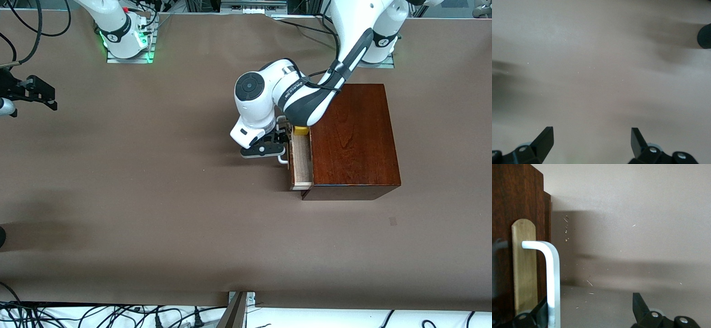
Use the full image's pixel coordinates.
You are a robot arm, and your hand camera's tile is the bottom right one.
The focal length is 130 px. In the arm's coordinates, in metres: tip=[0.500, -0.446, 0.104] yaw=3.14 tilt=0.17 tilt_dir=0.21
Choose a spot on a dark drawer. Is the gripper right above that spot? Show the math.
Dark drawer: pixel (503, 208)
Where the gripper would land: (606, 271)
Offset right in the image ≈ -0.070 m
Offset up in the image ≈ 0.104 m
Image right, in the arm's axes = (cos(yaw), sin(yaw)) = (cos(3.14), sin(3.14)) = (-1.000, 0.002)
Image up, in the arm's axes = (-sin(yaw), cos(yaw)) = (-0.002, -1.000)
Move = offset right * image right + offset up * image up = -0.070 * (-1.000, 0.002) + 0.104 * (-0.002, -1.000) = (0.070, -0.104) m
Goal = tip + move = (0.500, -0.446) + (0.070, -0.104) = (0.570, -0.550) m
Length of the move = sqrt(0.070^2 + (-0.104)^2) = 0.125 m
Lined up (within 0.02 m)? 0.125 >= 0.02, so no
